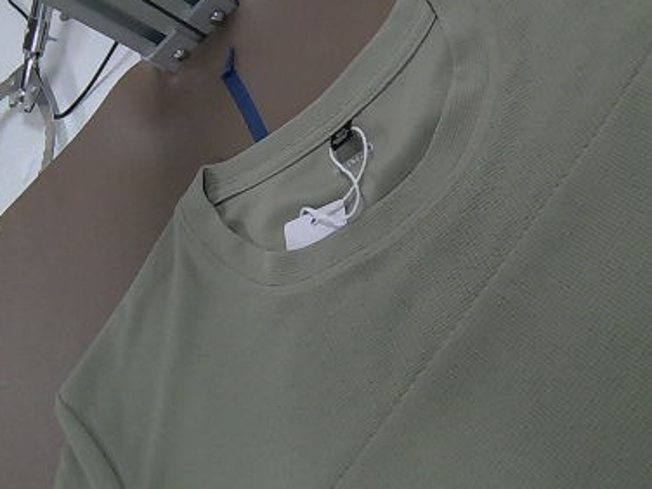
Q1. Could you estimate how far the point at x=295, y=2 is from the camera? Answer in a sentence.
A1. Looking through the camera, the point at x=295, y=2 is about 462 millimeters away.

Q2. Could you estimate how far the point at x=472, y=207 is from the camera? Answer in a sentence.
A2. Looking through the camera, the point at x=472, y=207 is about 377 millimeters away.

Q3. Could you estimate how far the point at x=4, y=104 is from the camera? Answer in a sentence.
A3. Looking through the camera, the point at x=4, y=104 is about 798 millimeters away.

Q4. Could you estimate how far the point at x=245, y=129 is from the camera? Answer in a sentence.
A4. Looking through the camera, the point at x=245, y=129 is about 468 millimeters away.

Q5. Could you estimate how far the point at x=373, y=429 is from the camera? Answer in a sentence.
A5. Looking through the camera, the point at x=373, y=429 is about 382 millimeters away.

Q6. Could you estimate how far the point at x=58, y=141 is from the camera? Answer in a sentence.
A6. Looking through the camera, the point at x=58, y=141 is about 733 millimeters away.

